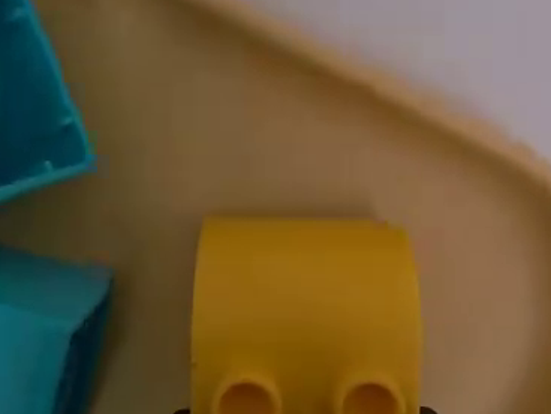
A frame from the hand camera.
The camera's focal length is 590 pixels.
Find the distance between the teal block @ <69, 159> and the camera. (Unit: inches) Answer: roughly 3.4 in
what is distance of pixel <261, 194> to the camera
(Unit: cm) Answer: roughly 10.0 cm
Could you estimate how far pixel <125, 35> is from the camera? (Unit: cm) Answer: roughly 9.6 cm
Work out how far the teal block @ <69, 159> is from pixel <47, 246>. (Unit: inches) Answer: roughly 0.8 in
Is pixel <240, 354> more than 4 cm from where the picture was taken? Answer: yes
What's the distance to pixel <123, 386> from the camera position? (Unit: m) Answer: roughly 0.103 m
